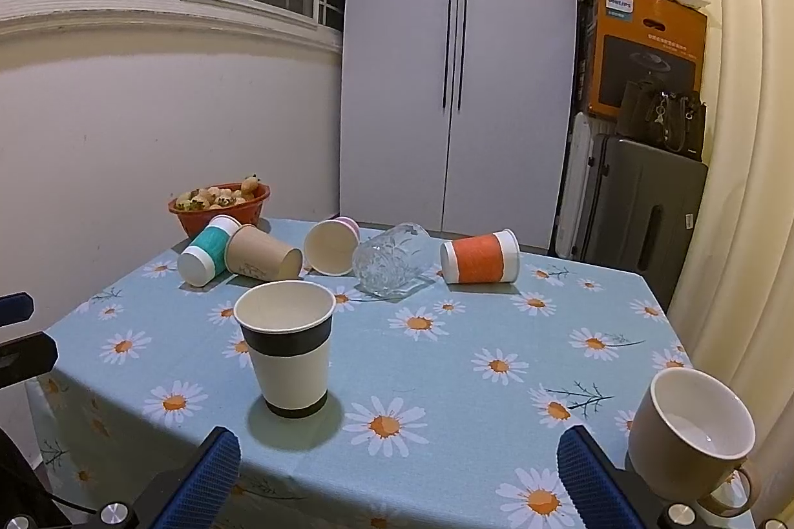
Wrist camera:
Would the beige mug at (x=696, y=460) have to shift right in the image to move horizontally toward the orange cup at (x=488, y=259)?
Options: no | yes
no
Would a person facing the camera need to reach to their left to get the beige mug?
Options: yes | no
yes
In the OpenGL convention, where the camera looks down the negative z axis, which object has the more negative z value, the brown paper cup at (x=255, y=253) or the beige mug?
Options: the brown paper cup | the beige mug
the brown paper cup
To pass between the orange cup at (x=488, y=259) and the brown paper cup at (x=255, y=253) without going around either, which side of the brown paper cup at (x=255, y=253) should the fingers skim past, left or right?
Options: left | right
right
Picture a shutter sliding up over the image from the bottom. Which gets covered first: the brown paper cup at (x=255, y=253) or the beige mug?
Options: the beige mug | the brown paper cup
the beige mug
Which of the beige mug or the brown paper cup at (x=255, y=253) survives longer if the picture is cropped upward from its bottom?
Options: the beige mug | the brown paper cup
the brown paper cup
